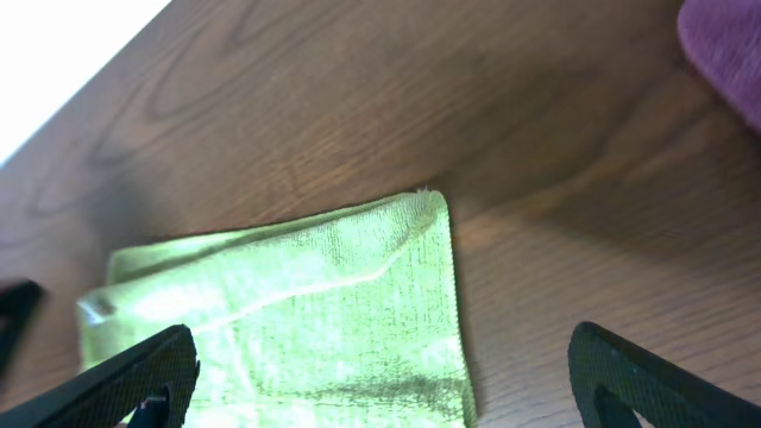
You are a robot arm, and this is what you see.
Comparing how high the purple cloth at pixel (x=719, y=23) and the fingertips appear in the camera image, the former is higher.
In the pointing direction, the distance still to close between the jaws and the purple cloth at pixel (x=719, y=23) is 118 mm.
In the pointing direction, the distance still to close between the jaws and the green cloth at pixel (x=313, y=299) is 125 mm.
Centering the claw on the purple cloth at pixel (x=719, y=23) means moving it 150 mm right and 77 mm up.
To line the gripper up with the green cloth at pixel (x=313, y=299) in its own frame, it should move 41 mm left and 79 mm down.
